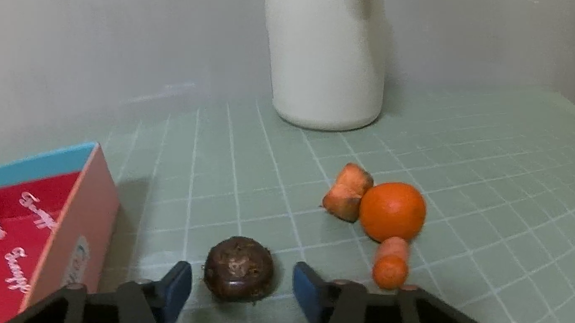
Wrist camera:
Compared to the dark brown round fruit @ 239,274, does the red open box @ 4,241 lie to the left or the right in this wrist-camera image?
Left.

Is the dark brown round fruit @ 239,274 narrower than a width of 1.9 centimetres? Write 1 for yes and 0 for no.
0

